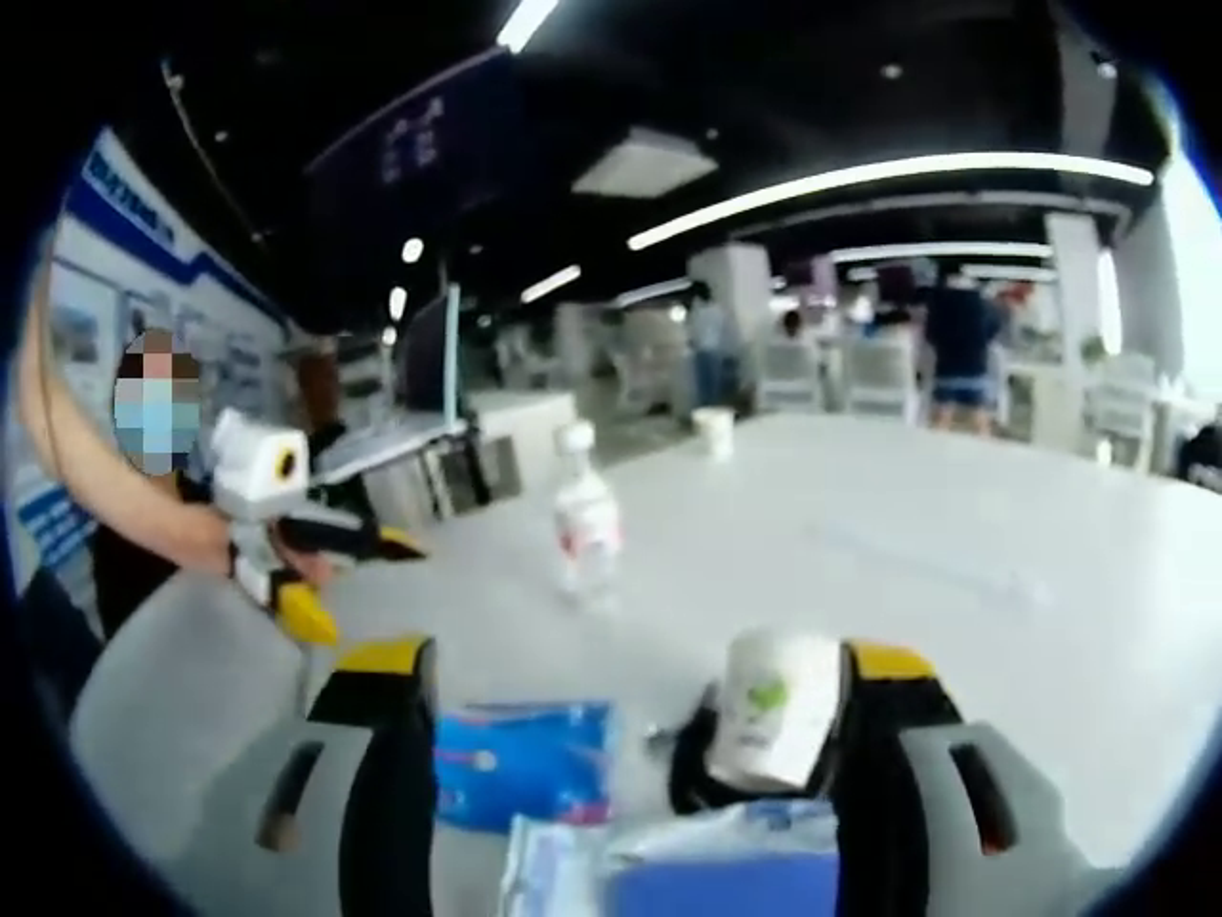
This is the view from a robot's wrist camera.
In this image, is the bottle narrower than 2 cm? (yes/no) No.
Now determine: the cup at (x=778, y=698) or the white cap at (x=575, y=438), which is farther from the camera? Probably the white cap.
